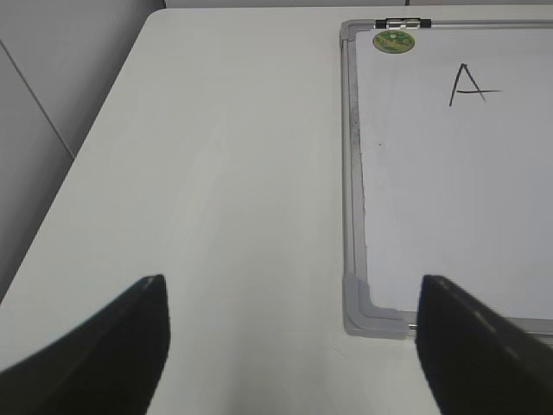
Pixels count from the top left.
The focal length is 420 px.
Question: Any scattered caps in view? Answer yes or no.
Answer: No

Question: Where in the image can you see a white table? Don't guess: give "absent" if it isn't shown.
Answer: <224, 172>

